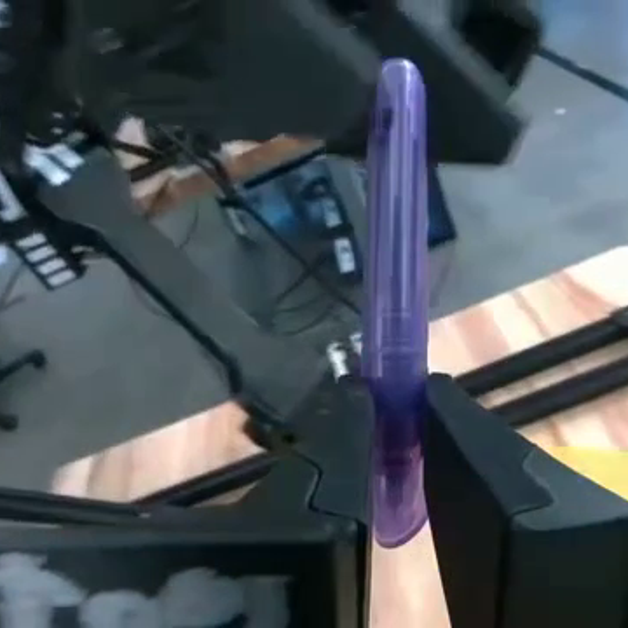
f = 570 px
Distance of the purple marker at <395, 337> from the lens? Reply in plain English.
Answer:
The purple marker at <395, 337> is at a depth of 101 millimetres.
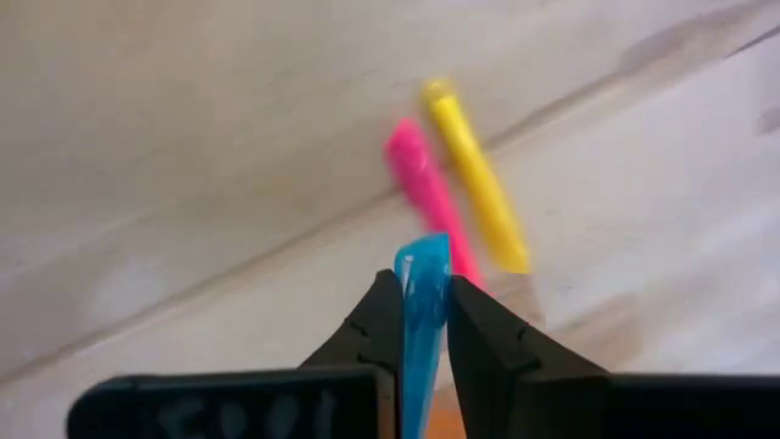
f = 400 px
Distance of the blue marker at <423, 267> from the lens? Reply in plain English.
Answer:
The blue marker at <423, 267> is at a depth of 106 millimetres.
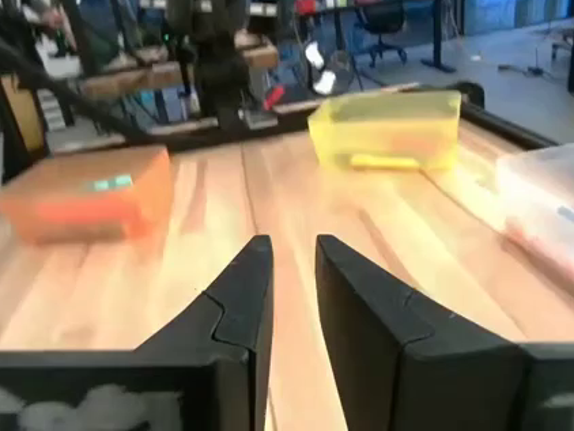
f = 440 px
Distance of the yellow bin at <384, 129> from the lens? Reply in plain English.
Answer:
The yellow bin at <384, 129> is at a depth of 542 millimetres.
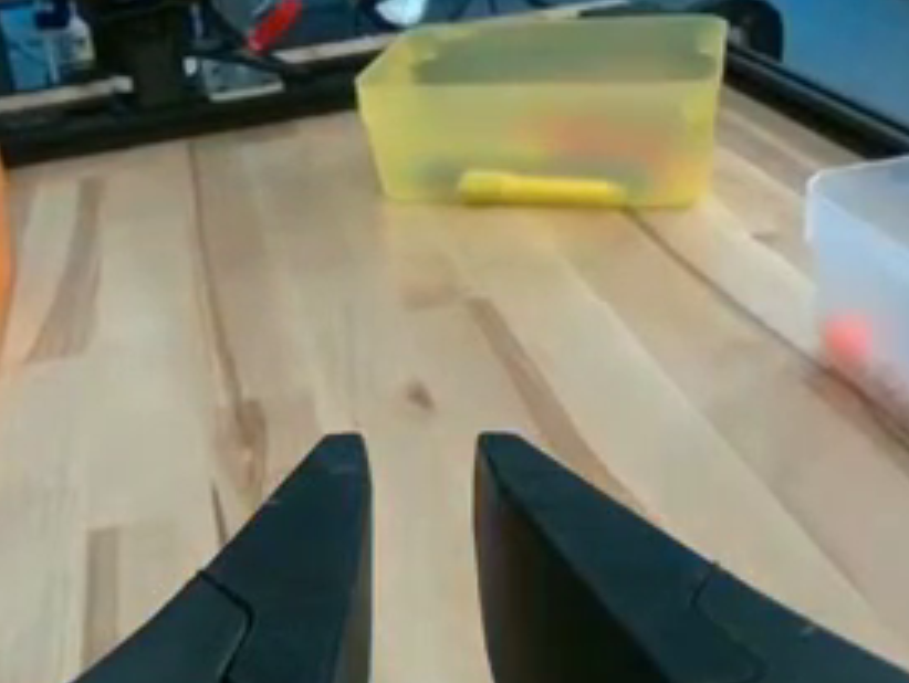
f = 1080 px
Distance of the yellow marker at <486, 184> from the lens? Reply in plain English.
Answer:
The yellow marker at <486, 184> is at a depth of 566 millimetres.
